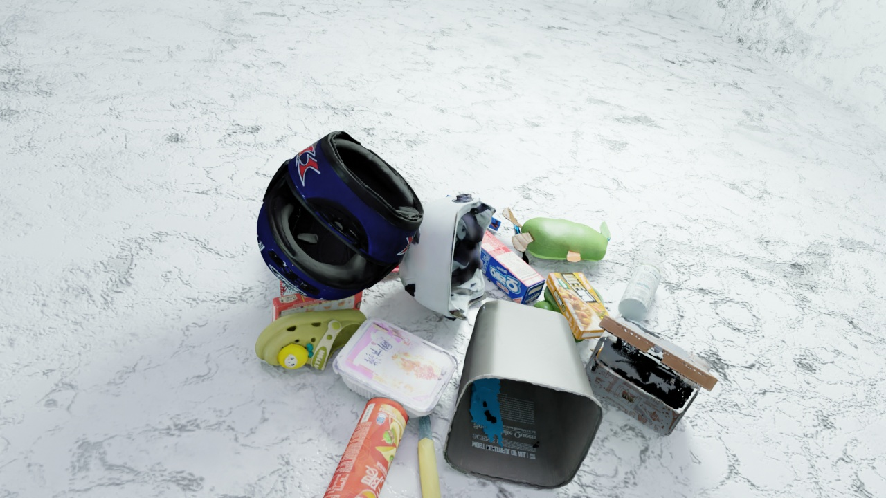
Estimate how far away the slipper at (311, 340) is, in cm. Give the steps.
Opposite edges: (255, 342), (352, 335)
True size parallel to the image plane ≈ 15.7 cm
Size in the image = √((352 − 255)² + (342 − 335)²) = 97 px
Focal length ≈ 640 px
Depth = focal length × true size ÷ size in the image = 640 × 15.7 ÷ 97 = 103.6 cm
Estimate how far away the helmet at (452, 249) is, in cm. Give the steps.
Opposite edges: (449, 196), (449, 319)
True size parallel to the image plane ≈ 22.4 cm
Size in the image = 319 − 196 = 123 px
Depth = focal length × true size ÷ size in the image = 640 × 22.4 ÷ 123 = 116.6 cm
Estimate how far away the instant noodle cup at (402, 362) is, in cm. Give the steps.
Opposite edges: (343, 347), (442, 394)
True size parallel to the image plane ≈ 17.6 cm
Size in the image = √((442 − 343)² + (394 − 347)²) = 110 px
Depth = focal length × true size ÷ size in the image = 640 × 17.6 ÷ 110 = 102.4 cm
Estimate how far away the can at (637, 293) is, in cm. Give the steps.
Opposite edges: (652, 264), (629, 320)
True size parallel to the image plane ≈ 12.4 cm
Size in the image = √((652 − 629)² + (320 − 264)²) = 61 px
Depth = focal length × true size ÷ size in the image = 640 × 12.4 ÷ 61 = 130.1 cm
